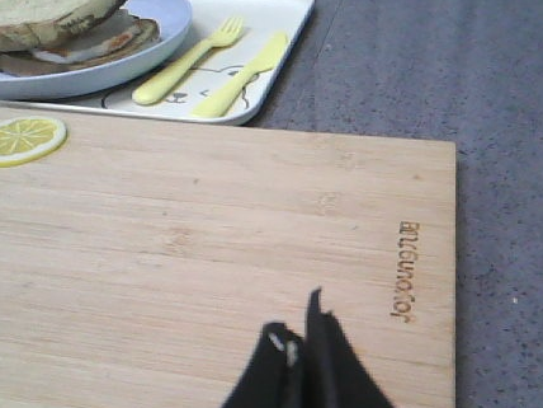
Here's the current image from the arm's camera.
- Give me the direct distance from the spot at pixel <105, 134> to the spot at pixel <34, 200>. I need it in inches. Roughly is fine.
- 3 inches
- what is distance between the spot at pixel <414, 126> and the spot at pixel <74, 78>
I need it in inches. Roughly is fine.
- 10 inches
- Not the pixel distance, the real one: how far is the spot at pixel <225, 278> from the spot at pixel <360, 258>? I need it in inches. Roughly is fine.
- 3 inches
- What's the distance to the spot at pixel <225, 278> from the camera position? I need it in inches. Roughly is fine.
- 12 inches
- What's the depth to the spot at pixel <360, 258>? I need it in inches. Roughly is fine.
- 12 inches
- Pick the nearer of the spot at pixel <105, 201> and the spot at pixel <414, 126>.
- The spot at pixel <105, 201>
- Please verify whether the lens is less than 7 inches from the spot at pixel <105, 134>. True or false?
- False
